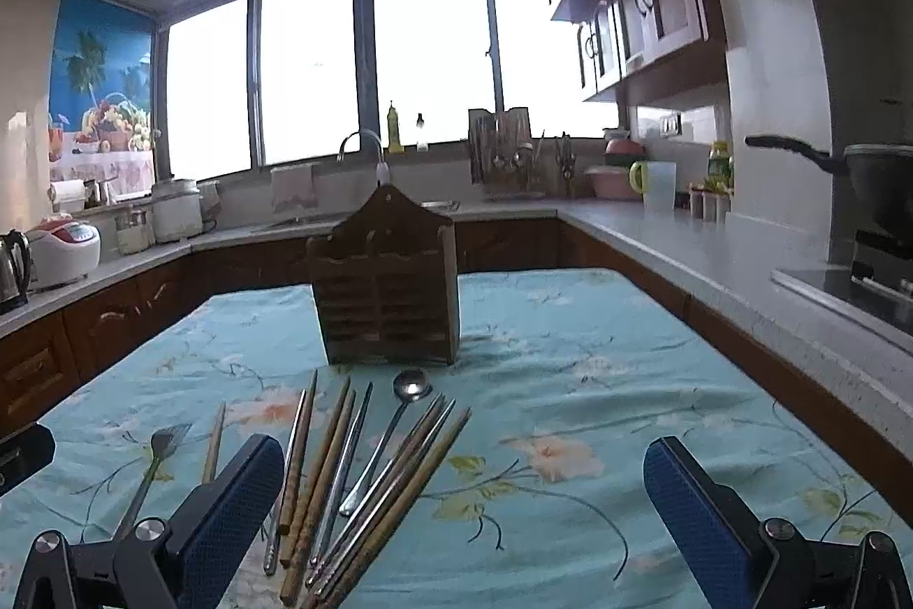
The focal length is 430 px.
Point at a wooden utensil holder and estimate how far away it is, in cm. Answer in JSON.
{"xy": [385, 270], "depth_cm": 42.0}
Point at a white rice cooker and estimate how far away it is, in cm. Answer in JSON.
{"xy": [175, 212], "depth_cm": 166.9}
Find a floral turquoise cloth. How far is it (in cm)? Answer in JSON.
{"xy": [532, 601], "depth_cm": 17.3}
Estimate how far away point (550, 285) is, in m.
0.693
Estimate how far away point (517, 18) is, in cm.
184.4
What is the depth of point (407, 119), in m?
1.939
